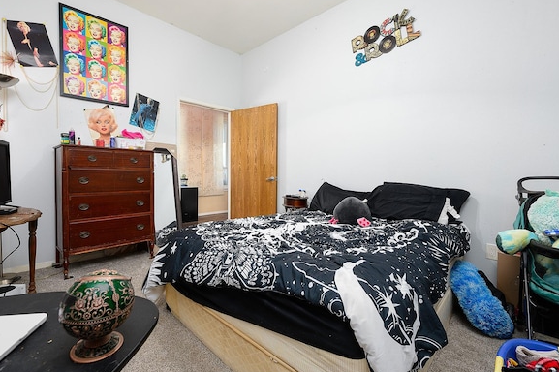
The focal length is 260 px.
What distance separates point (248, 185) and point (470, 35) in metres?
3.10

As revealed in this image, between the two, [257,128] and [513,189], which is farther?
[257,128]

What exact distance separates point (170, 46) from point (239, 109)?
1280mm

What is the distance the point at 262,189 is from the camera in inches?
154

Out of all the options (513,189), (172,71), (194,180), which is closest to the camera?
(513,189)

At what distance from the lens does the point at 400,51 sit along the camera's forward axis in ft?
8.66

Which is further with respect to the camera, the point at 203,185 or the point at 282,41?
the point at 203,185

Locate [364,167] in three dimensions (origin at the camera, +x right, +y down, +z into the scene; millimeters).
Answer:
(961, -218, 2949)

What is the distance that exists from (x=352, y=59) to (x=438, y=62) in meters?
0.94

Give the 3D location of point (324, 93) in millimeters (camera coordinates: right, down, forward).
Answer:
(568, -1192, 3312)

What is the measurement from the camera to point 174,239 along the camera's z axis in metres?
1.66

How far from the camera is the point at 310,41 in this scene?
3427mm

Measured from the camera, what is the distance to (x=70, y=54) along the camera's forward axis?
2.71m

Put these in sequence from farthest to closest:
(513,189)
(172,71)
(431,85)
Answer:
(172,71)
(431,85)
(513,189)

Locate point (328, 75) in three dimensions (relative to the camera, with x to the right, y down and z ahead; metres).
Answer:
(0.62, -1.40, 3.25)

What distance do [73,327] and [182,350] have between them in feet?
3.50

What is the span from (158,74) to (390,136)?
3031mm

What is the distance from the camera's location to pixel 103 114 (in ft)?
9.69

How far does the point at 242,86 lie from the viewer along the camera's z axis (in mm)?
4416

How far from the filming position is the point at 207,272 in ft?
4.48

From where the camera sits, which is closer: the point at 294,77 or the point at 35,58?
the point at 35,58

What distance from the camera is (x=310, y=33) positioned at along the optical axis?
135 inches

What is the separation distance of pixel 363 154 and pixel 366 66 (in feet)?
3.24
